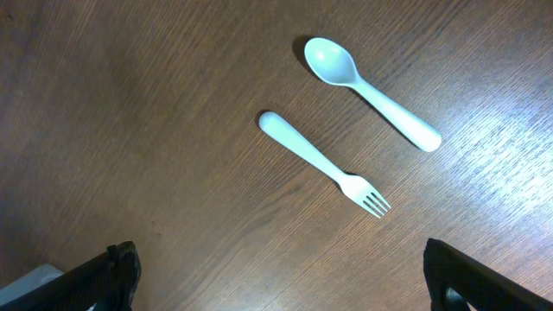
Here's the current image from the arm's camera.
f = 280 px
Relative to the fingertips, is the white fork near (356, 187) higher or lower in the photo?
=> The white fork near (356, 187) is higher in the photo.
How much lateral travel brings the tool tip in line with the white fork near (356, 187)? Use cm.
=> About 8.5 cm right, I think.
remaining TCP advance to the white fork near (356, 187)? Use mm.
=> Still 180 mm.
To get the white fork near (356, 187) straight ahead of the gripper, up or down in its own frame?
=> You'd move down.
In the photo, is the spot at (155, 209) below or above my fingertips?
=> In the photo, the spot at (155, 209) is above the fingertips.
